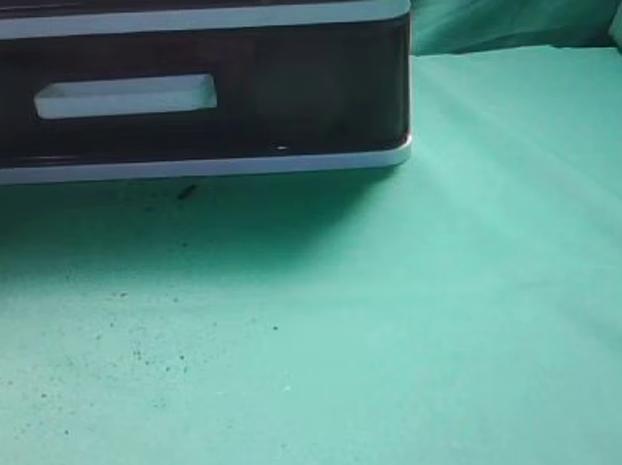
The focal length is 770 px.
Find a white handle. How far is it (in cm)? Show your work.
Position in the image: (173, 92)
Edge pixels: (35, 102), (215, 91)
Span in the image = sqrt((215 - 35)^2 + (102 - 91)^2) = 180 px
True span ≈ 10.0 cm
Distance = focal length * true span / span in the image = 770 * 10.0 / 180 = 42.8 cm
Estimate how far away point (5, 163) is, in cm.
49.5
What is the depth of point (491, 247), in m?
0.408
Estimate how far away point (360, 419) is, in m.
0.317
